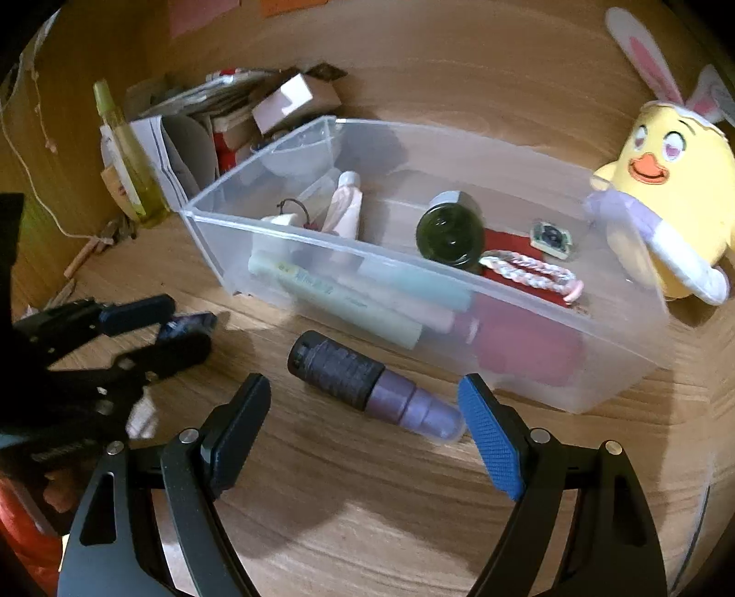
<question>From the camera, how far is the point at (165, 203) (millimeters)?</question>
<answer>Maybe 289 millimeters.</answer>
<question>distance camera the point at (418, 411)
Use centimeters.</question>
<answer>Close to 11.6 centimeters.</answer>
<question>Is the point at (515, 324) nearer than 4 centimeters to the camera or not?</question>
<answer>no</answer>
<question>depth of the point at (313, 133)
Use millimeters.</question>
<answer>I'd say 210 millimeters.</answer>
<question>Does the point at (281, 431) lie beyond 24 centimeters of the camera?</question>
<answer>no</answer>
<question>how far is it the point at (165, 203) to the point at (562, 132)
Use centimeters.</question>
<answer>I'd say 47.7 centimeters.</answer>
